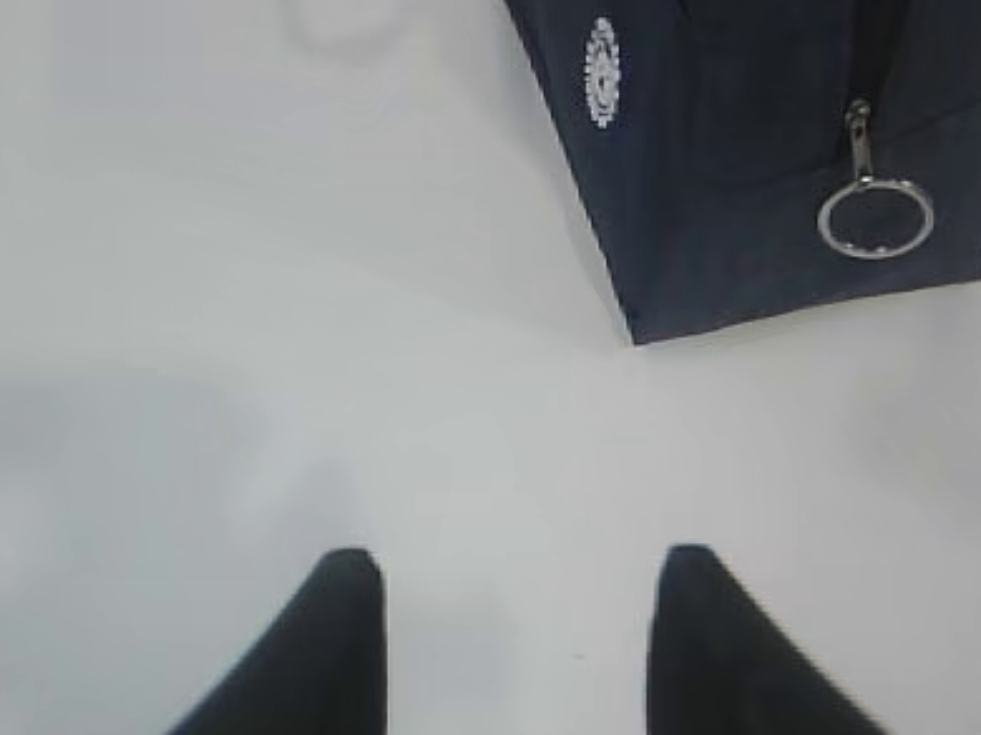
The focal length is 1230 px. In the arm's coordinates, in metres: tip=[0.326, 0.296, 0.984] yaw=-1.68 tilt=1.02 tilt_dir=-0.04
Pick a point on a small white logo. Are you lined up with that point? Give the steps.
Small white logo: pixel (602, 74)
Where the gripper would land, going straight down: below the picture
Offset right in the picture ≈ 0.015 m
Offset up in the picture ≈ 0.266 m
Picture right, in the arm's axes = (cos(yaw), sin(yaw)) = (cos(-1.68), sin(-1.68)) = (-0.109, -0.994)
Picture up, in the arm's axes = (-sin(yaw), cos(yaw)) = (0.994, -0.109)
Move = offset right × picture right + offset up × picture up = 0.015 × (-0.109, -0.994) + 0.266 × (0.994, -0.109) = (0.263, -0.044) m
Goal = tip + move = (0.326, 0.296) + (0.263, -0.044) = (0.589, 0.252) m
Distance to move = √(0.263² + (-0.044)²) = 0.267 m
Lined up (within 0.02 m)? 0.267 ≥ 0.02, so no
